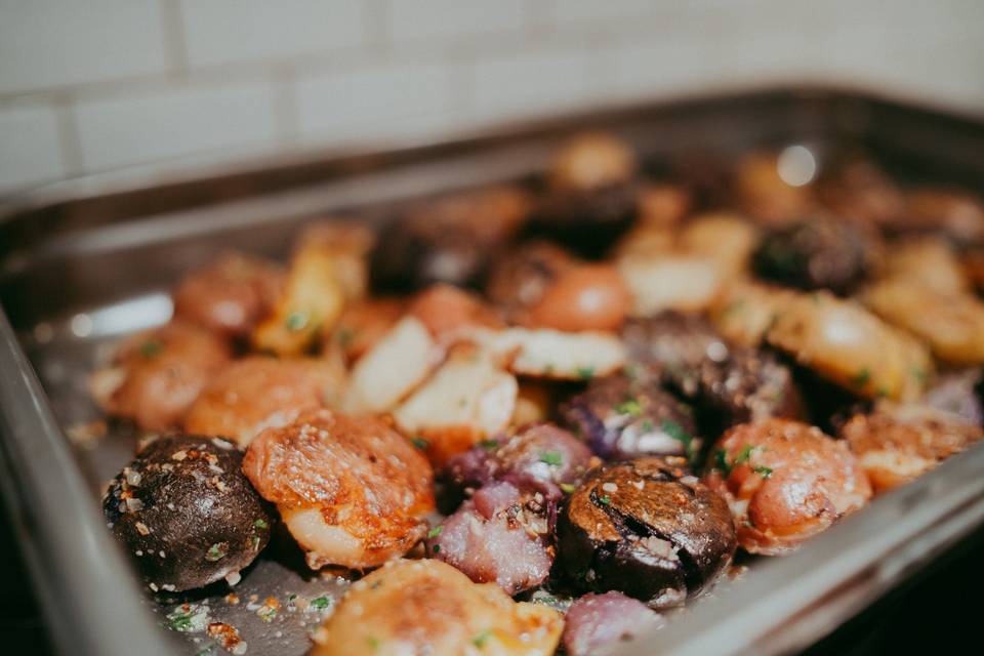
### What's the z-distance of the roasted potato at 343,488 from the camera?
28.6 centimeters.

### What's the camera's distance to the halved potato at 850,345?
32.2 centimeters.

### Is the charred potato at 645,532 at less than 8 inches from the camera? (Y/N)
N.

